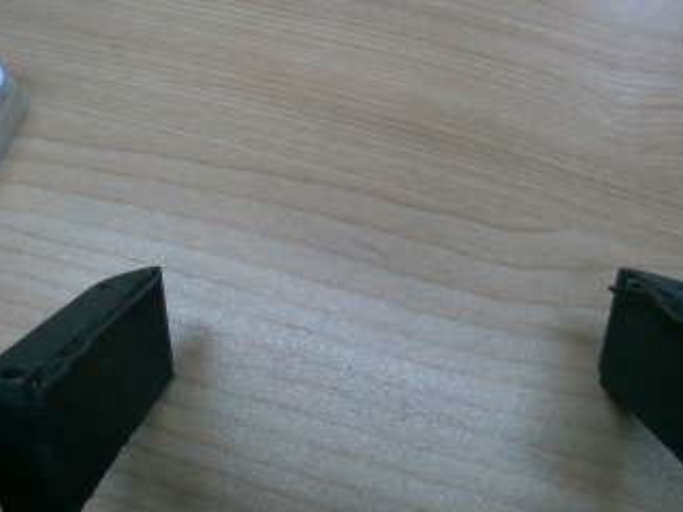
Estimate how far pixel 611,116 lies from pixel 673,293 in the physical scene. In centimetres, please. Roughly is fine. about 8 cm
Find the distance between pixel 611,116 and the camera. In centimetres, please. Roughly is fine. about 13 cm
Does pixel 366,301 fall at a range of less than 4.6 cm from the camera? no
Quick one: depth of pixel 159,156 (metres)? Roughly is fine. about 0.12 m
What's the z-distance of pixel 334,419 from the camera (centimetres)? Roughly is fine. about 9 cm
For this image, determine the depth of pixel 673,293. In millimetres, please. about 71 mm
